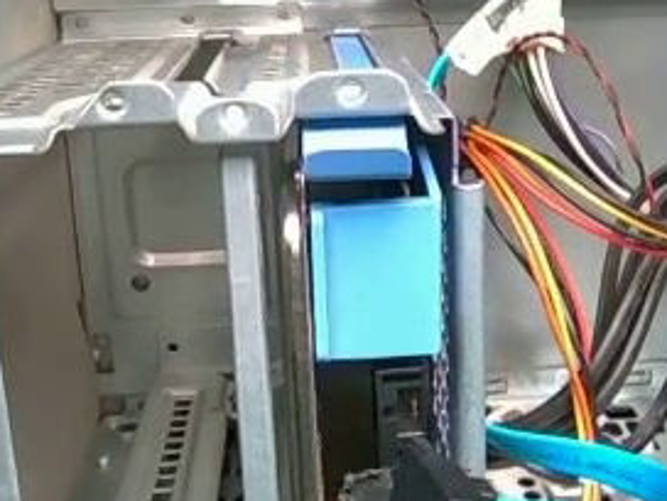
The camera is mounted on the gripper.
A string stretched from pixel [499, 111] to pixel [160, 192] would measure 4.5 inches.
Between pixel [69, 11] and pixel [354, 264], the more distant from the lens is pixel [69, 11].
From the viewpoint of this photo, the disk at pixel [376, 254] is 6.3 inches away.
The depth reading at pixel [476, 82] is 11.9 inches.
